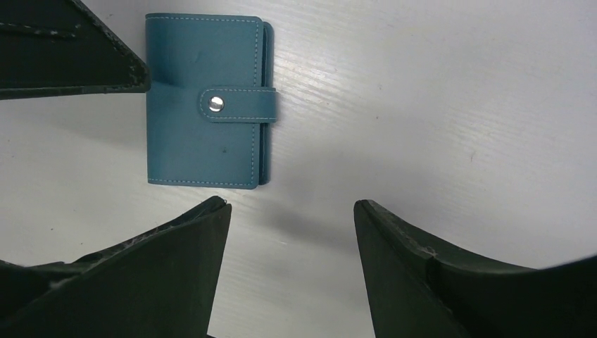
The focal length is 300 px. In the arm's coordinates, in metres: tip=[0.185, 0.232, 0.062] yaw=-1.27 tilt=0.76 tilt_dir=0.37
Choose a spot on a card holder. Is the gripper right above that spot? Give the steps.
Card holder: at (212, 98)
Where the gripper would land: (298, 185)
Offset right in the picture ≈ -0.051 m
Offset up in the picture ≈ 0.057 m
Picture right, in the arm's axes = (cos(yaw), sin(yaw)) = (cos(-1.27), sin(-1.27)) = (0.296, -0.955)
Picture up, in the arm's axes = (-sin(yaw), cos(yaw)) = (0.955, 0.296)
Move = offset right × picture right + offset up × picture up = -0.051 × (0.296, -0.955) + 0.057 × (0.955, 0.296) = (0.039, 0.066) m
Goal = tip + move = (0.185, 0.232) + (0.039, 0.066) = (0.224, 0.298) m
Length of the move = √(0.039² + 0.066²) = 0.077 m
Lined up (within 0.02 m)? 0.077 ≥ 0.02, so no
